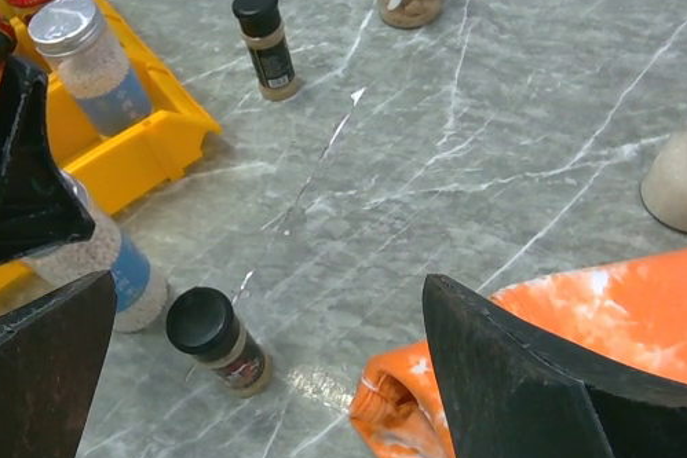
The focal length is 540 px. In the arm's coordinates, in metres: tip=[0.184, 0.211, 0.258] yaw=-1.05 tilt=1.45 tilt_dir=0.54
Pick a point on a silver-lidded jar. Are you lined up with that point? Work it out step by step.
Silver-lidded jar: pixel (70, 33)
Going straight down, the gripper lands at: (364, 449)
Gap right in the picture ≈ -0.183 m
Gap up in the picture ≈ 0.273 m
Picture right, in the arm's axes = (cos(yaw), sin(yaw)) = (cos(-1.05), sin(-1.05)) = (0.498, -0.867)
Picture up, in the arm's axes = (-sin(yaw), cos(yaw)) = (0.867, 0.498)
Move = gap right × picture right + gap up × picture up = -0.183 × (0.498, -0.867) + 0.273 × (0.867, 0.498) = (0.146, 0.295) m
Target = tip + move = (0.184, 0.211) + (0.146, 0.295) = (0.330, 0.506) m
Distance to move = √(0.146² + 0.295²) = 0.329 m
Lined up (within 0.02 m)? 0.329 ≥ 0.02, so no
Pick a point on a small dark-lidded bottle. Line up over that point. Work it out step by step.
Small dark-lidded bottle: pixel (205, 329)
Going straight down, the gripper lands at: (364, 449)
Gap right in the picture ≈ -0.075 m
Gap up in the picture ≈ 0.049 m
Picture right, in the arm's axes = (cos(yaw), sin(yaw)) = (cos(-1.05), sin(-1.05)) = (0.498, -0.867)
Picture up, in the arm's axes = (-sin(yaw), cos(yaw)) = (0.867, 0.498)
Move = gap right × picture right + gap up × picture up = -0.075 × (0.498, -0.867) + 0.049 × (0.867, 0.498) = (0.005, 0.089) m
Target = tip + move = (0.184, 0.211) + (0.005, 0.089) = (0.189, 0.300) m
Distance to move = √(0.005² + 0.089²) = 0.089 m
Lined up already (within 0.02 m)? 0.089 ≥ 0.02, so no
